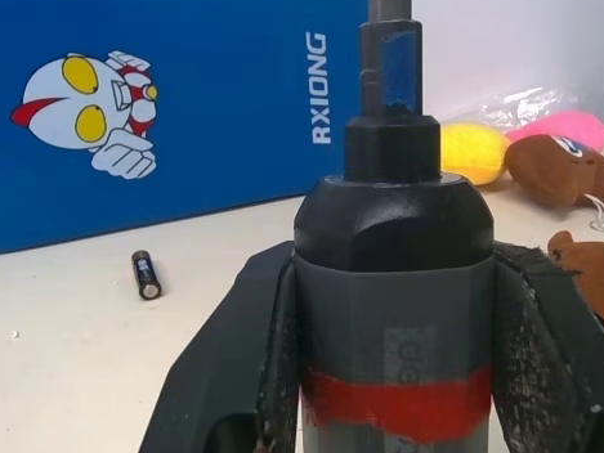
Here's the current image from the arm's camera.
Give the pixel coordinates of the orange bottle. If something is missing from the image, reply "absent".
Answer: absent
